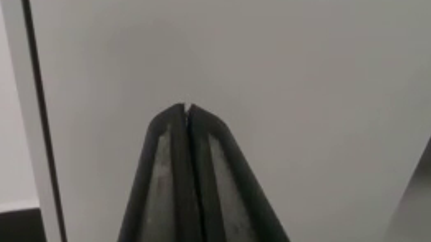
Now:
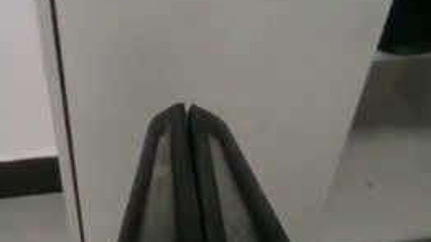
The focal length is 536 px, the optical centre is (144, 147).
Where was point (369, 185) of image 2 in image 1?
out of view
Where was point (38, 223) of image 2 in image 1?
out of view
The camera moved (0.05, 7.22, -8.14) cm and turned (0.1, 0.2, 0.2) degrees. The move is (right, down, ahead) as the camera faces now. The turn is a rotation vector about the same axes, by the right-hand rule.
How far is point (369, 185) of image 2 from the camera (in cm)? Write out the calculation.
Same point in image 1: out of view, so can't triangulate
Depth by eye: about 70.6 cm
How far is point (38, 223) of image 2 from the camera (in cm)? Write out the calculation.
Same point in image 1: out of view, so can't triangulate
Depth by eye: about 83.7 cm
